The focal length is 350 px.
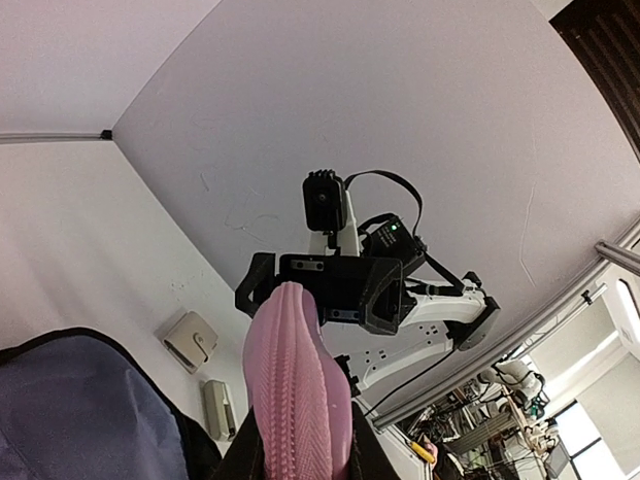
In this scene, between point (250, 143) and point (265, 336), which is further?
point (250, 143)

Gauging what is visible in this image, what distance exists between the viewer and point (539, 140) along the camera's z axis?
0.637 m

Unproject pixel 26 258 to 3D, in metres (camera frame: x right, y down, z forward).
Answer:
(-0.428, 0.028, 0.388)

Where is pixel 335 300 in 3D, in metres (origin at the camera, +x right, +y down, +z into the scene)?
(0.014, 0.056, 0.323)

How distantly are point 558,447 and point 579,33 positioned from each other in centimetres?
321.7

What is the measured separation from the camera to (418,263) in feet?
1.350

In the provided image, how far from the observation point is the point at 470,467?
2.421 m

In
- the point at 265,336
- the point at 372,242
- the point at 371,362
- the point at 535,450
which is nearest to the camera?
the point at 265,336

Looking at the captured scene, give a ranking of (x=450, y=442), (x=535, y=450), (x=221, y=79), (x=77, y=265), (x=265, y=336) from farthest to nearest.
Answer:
(x=450, y=442) → (x=535, y=450) → (x=221, y=79) → (x=77, y=265) → (x=265, y=336)

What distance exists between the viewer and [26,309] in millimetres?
345

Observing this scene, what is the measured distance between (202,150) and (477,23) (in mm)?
682

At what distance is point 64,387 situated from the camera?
0.826ft

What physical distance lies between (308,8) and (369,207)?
0.461 meters

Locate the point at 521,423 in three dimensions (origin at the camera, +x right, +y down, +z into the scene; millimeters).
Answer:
(1676, 1515, 2301)

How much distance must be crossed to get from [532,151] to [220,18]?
76.4cm

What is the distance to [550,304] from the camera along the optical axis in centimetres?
70.7

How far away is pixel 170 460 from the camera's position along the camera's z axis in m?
0.305

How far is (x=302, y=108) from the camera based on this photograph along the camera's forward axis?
70.8 centimetres

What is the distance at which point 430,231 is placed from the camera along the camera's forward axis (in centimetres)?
72.7

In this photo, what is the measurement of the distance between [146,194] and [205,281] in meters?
0.256

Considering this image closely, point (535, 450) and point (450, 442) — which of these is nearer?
point (535, 450)

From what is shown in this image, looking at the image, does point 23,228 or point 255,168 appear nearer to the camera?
point 23,228

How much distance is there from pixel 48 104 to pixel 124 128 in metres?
0.260
